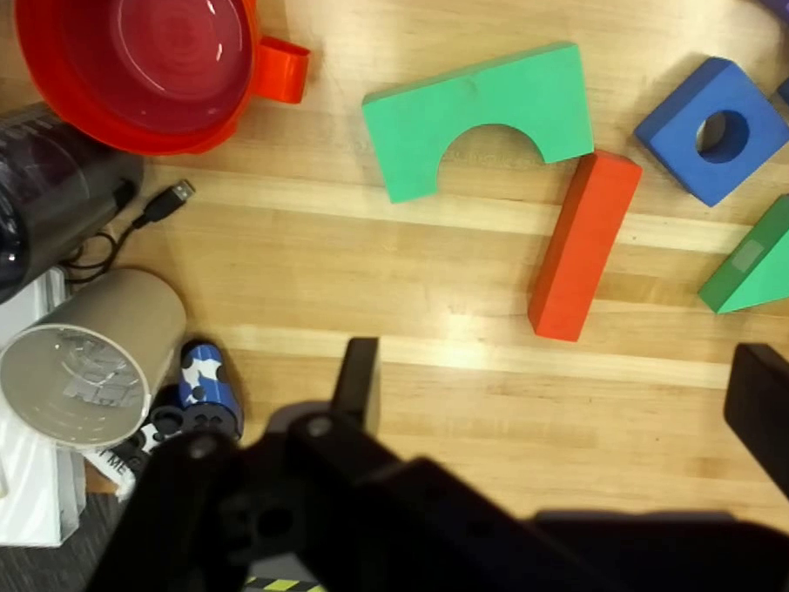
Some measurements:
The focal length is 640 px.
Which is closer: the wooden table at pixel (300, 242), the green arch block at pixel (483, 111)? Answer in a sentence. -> Weighing the wooden table at pixel (300, 242) against the green arch block at pixel (483, 111) for camera distance, the nearer is the green arch block.
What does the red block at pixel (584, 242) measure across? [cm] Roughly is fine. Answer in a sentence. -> A grasp on the red block at pixel (584, 242) requires a jaw opening of about 5 cm.
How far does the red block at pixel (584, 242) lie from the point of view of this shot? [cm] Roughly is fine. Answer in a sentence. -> The scene depth at the red block at pixel (584, 242) is 48 cm.
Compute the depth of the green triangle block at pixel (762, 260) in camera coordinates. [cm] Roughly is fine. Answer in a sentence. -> The green triangle block at pixel (762, 260) is at a depth of 50 cm.
